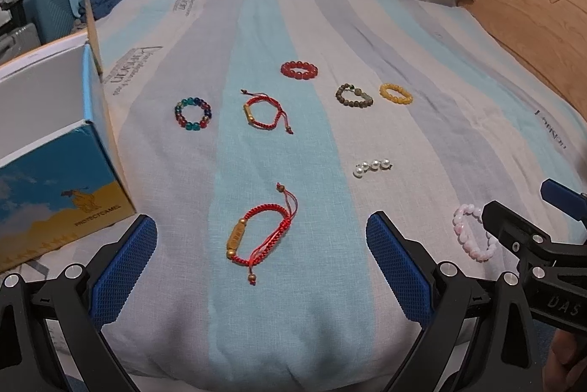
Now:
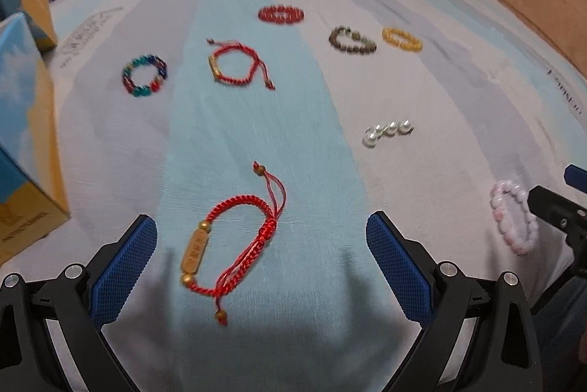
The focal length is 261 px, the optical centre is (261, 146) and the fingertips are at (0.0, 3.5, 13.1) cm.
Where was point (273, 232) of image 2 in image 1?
[289, 228]
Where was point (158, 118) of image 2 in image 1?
[207, 148]
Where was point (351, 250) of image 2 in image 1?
[345, 243]
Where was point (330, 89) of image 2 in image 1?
[334, 134]
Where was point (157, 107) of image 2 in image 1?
[206, 140]
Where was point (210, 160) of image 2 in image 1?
[246, 180]
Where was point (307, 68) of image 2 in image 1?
[318, 118]
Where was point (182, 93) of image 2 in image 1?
[224, 131]
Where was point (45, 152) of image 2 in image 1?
[116, 162]
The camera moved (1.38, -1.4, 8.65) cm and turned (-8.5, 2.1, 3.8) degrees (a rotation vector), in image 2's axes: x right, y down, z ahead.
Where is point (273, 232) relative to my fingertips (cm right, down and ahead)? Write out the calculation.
Match in image 1: (289, 228)
Lens distortion: small
Without the rotation = (289, 228) rotated by (8.5, -2.1, -3.8) degrees = (282, 185)
Parallax in y = 185 - 232 = -47 px
Pixels from centre = 185 - 146 = 39 px
Depth = (focal length · move down - pixels from centre · move ahead) / parallax = (261 · (-1.4) - 39 · 8.65) / (-47) = (-365.4 - 337.35) / (-47) = -702.75 / (-47) = 15.0 cm
Right of the camera ≈ 0.8 cm
Down from the camera ≈ 5.1 cm
From the fingertips = (right, down, depth) - fingertips = (0.8, 5.1, 15.0) - (0.0, 3.5, 13.1) = (0.8, 1.6, 1.9) cm
Between the fingers? no
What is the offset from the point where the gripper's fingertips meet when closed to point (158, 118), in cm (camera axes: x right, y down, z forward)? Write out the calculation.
Match in image 1: (207, 148)
Lens distortion: too large to triangulate
Estimated depth ≈ 21.3 cm
Right of the camera ≈ -8.9 cm
Down from the camera ≈ -2.4 cm
From the fingertips = (right, down, depth) - fingertips = (-8.9, -2.4, 21.3) - (0.0, 3.5, 13.1) = (-8.9, -5.9, 8.2) cm
Between the fingers? no
